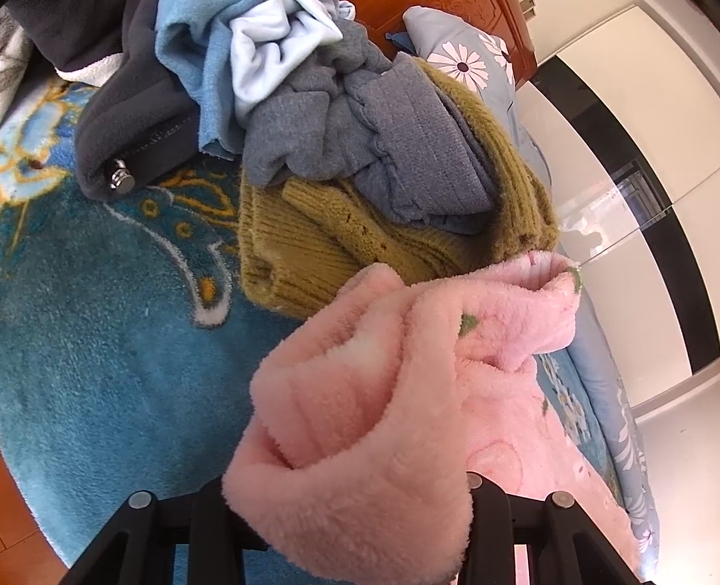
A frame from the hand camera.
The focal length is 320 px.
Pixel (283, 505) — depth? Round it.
roughly 5 cm
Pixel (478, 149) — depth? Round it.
roughly 14 cm
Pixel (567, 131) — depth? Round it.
roughly 138 cm
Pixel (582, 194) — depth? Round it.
roughly 144 cm
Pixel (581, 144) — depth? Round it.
roughly 136 cm
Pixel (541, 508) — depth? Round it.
roughly 6 cm
